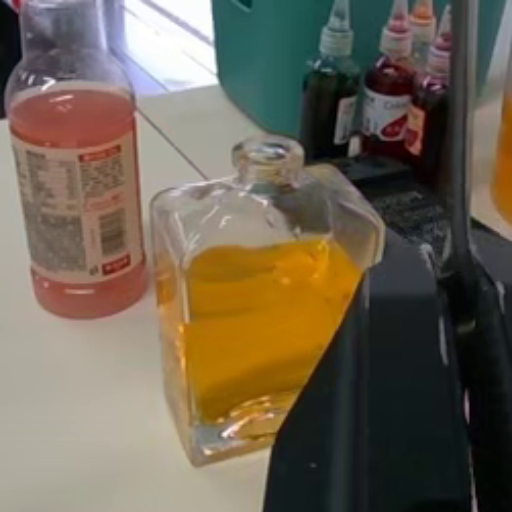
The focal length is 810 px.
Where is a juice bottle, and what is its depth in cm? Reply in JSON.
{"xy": [68, 88], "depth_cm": 38.1}
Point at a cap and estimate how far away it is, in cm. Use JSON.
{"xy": [335, 37], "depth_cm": 53.1}
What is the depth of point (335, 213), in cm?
33.8
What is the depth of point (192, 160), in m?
0.60
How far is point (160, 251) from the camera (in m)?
0.34
